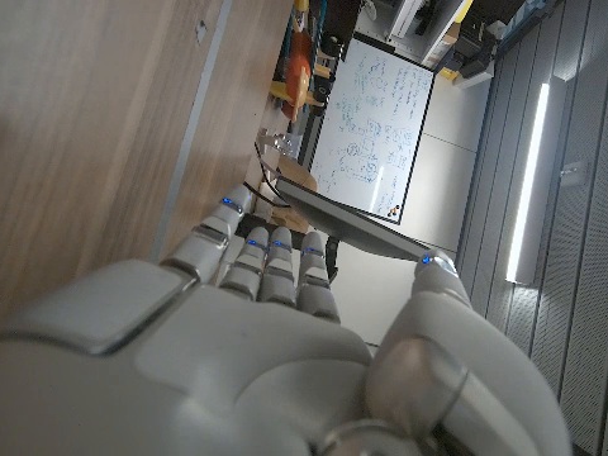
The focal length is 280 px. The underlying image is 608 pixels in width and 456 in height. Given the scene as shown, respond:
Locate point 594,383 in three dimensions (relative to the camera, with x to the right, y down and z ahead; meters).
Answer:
(1.325, 0.654, 1.116)

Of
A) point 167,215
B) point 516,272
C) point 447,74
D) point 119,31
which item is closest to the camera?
point 119,31

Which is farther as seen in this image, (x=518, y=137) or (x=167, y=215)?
(x=518, y=137)

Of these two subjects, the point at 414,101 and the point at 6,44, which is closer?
the point at 6,44

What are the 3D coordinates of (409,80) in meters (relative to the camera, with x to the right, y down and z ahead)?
(0.809, -1.031, 2.068)

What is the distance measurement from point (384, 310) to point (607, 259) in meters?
1.459

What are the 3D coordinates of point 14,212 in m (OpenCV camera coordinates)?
(-0.118, -0.006, 0.132)

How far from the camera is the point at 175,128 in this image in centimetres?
24.4

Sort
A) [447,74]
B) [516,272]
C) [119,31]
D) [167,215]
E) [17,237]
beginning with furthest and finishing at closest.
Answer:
[447,74] → [516,272] → [167,215] → [119,31] → [17,237]

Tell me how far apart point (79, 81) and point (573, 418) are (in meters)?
1.945

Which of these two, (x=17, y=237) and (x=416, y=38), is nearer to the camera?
(x=17, y=237)

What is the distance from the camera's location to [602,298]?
1153mm

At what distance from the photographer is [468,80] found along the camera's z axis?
220.4 cm

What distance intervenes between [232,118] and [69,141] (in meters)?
0.243

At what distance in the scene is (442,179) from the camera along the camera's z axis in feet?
7.605

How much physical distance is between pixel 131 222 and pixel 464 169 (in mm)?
2651

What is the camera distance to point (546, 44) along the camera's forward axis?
1.840m

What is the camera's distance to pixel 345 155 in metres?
2.073

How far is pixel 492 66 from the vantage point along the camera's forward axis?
2130 mm

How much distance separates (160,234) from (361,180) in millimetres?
1941

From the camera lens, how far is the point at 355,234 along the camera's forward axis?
1.914ft

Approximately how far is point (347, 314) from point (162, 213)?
2203 mm

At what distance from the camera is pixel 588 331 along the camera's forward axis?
3.883 feet
